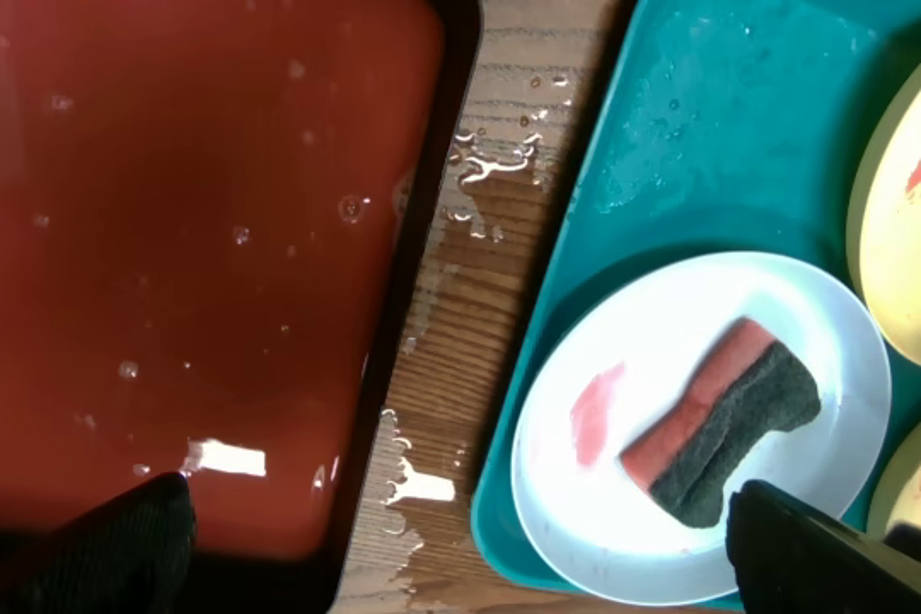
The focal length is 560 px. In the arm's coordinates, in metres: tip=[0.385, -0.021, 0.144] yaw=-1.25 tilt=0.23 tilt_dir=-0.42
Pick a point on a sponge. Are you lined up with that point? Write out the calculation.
Sponge: pixel (751, 398)
Where the gripper would land: (408, 293)
Error right in the picture ≈ 0.149 m
Error up in the picture ≈ -0.046 m
Picture right, in the arm's axes = (cos(yaw), sin(yaw)) = (cos(-1.25), sin(-1.25)) = (0.315, -0.949)
Picture up, in the arm's axes = (-sin(yaw), cos(yaw)) = (0.949, 0.315)
Move = error right · picture right + error up · picture up = 0.149 · (0.315, -0.949) + (-0.046) · (0.949, 0.315) = (0.003, -0.156) m
Goal = tip + move = (0.385, -0.021) + (0.003, -0.156) = (0.388, -0.177) m
Distance to move = √(0.003² + (-0.156)²) = 0.156 m
Lined up (within 0.02 m)? 0.156 ≥ 0.02, so no
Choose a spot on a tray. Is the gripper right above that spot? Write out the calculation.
Tray: pixel (754, 84)
Where the gripper would land: (408, 293)
Error right in the picture ≈ 0.144 m
Error up in the picture ≈ 0.084 m
Picture right, in the arm's axes = (cos(yaw), sin(yaw)) = (cos(-1.25), sin(-1.25)) = (0.315, -0.949)
Picture up, in the arm's axes = (-sin(yaw), cos(yaw)) = (0.949, 0.315)
Move = error right · picture right + error up · picture up = 0.144 · (0.315, -0.949) + 0.084 · (0.949, 0.315) = (0.125, -0.110) m
Goal = tip + move = (0.385, -0.021) + (0.125, -0.110) = (0.510, -0.131) m
Distance to move = √(0.125² + (-0.110)²) = 0.167 m
Lined up (within 0.02 m)? 0.167 ≥ 0.02, so no
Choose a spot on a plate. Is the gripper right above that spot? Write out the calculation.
Plate: pixel (643, 561)
Where the gripper would land: (408, 293)
Error right in the picture ≈ 0.123 m
Error up in the picture ≈ -0.154 m
Picture right, in the arm's axes = (cos(yaw), sin(yaw)) = (cos(-1.25), sin(-1.25)) = (0.315, -0.949)
Picture up, in the arm's axes = (-sin(yaw), cos(yaw)) = (0.949, 0.315)
Move = error right · picture right + error up · picture up = 0.123 · (0.315, -0.949) + (-0.154) · (0.949, 0.315) = (-0.107, -0.165) m
Goal = tip + move = (0.385, -0.021) + (-0.107, -0.165) = (0.278, -0.186) m
Distance to move = √((-0.107)² + (-0.165)²) = 0.197 m
Lined up (within 0.02 m)? 0.197 ≥ 0.02, so no
